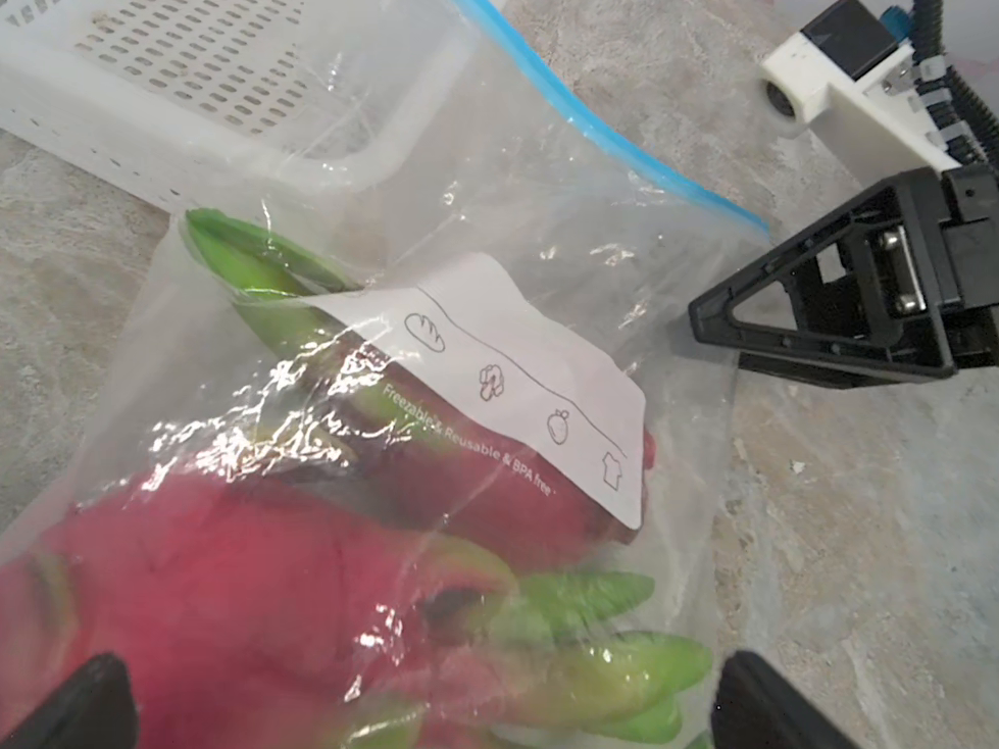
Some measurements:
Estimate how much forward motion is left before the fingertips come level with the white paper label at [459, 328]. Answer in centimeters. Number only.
10.9
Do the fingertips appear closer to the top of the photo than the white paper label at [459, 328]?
no
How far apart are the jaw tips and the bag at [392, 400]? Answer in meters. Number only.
0.090
